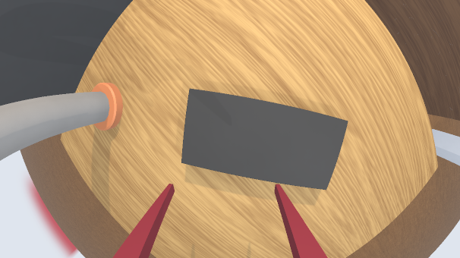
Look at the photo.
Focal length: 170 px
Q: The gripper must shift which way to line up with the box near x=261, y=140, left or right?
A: Right
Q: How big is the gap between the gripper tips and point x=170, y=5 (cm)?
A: About 28.8 cm
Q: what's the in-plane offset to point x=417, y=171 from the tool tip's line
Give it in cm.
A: 41.2 cm right, then 5.9 cm down
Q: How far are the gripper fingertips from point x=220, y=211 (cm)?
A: About 15.9 cm
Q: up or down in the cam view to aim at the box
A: Up
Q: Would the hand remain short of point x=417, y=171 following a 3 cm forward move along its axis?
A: Yes
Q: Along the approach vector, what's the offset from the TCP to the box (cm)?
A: About 7.9 cm
